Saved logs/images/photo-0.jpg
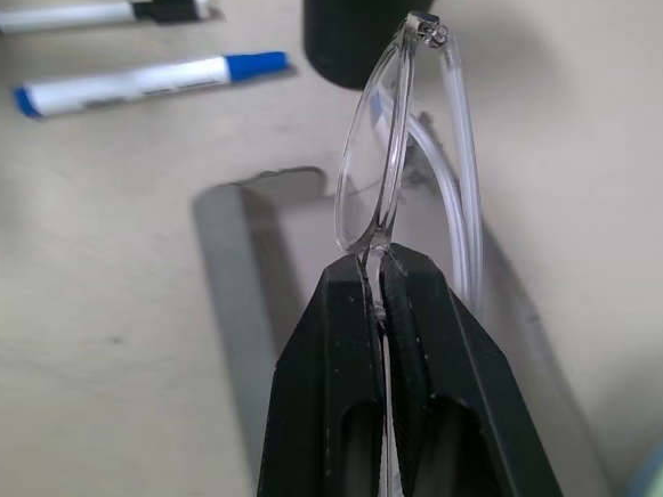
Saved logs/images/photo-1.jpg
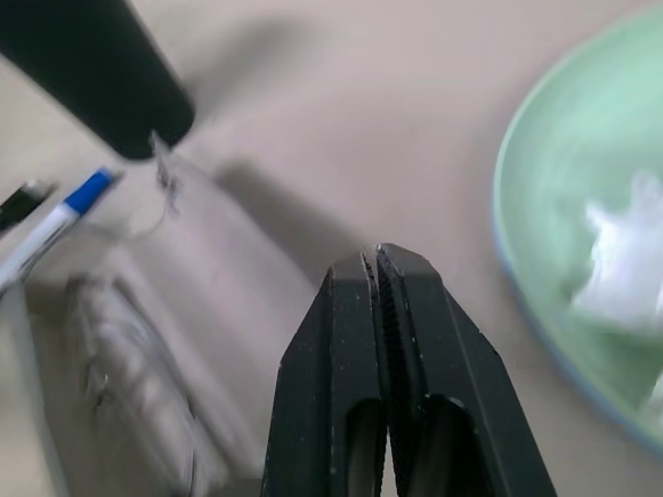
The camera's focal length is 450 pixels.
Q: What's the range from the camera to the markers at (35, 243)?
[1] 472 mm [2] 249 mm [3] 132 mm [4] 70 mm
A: 2
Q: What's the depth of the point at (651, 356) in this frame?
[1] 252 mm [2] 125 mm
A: 2
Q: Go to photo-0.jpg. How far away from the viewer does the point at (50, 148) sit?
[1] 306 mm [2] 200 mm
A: 2
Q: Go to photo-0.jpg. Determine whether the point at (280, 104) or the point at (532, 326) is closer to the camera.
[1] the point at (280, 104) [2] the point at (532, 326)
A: 2
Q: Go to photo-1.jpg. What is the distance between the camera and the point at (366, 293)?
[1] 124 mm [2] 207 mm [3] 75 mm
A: 3
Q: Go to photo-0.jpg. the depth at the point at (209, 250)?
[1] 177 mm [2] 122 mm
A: 1
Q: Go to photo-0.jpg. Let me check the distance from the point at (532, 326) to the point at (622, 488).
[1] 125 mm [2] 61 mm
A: 2
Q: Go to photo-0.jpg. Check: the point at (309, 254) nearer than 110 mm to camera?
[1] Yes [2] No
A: 2
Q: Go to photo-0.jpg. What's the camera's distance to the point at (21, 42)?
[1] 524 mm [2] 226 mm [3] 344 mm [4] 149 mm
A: 2
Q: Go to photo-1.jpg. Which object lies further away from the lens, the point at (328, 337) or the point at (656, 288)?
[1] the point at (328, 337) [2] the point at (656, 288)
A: 2
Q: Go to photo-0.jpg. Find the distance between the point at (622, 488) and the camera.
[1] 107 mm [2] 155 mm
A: 2
